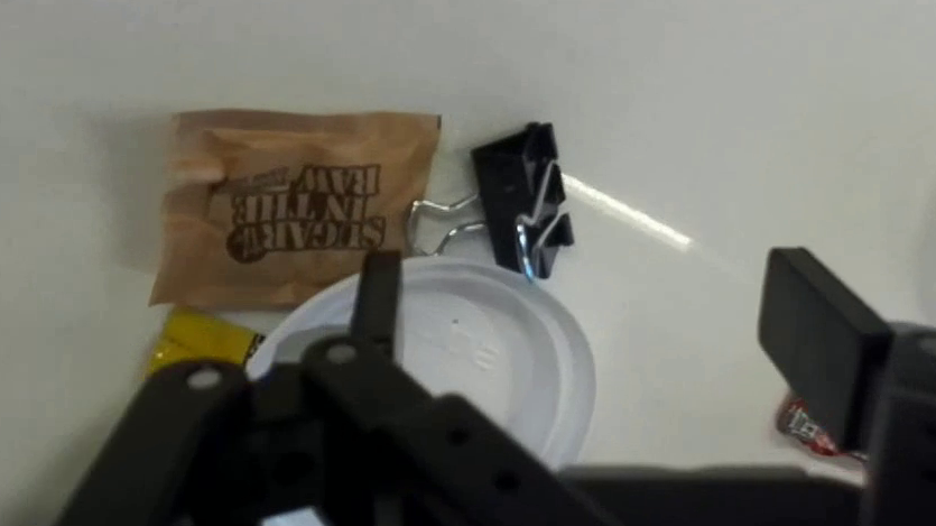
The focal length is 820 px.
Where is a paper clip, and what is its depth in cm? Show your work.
Position in the image: (504, 193)
Opposite edges: (405, 226), (564, 196)
Size in the image = √((564 − 405)² + (226 − 196)²) = 162 px
Actual size ≈ 3.9 cm
Distance from the camera = focal length × actual size ÷ size in the image = 820 × 3.9 ÷ 162 = 19.7 cm
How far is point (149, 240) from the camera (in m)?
0.181
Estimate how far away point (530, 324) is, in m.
0.205
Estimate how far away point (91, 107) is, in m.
0.170
